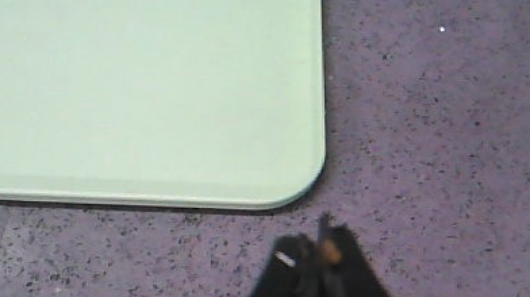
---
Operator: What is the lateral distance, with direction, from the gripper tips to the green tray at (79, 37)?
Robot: 135 mm to the left.
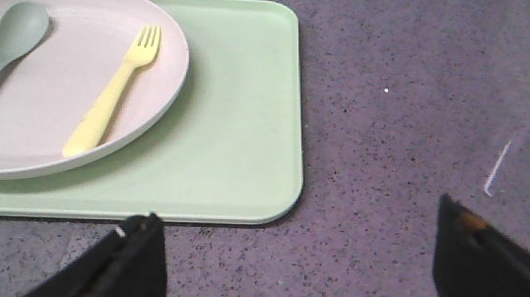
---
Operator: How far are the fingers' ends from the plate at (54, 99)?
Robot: 332 mm.
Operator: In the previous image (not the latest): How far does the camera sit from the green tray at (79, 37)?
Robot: 388 mm.
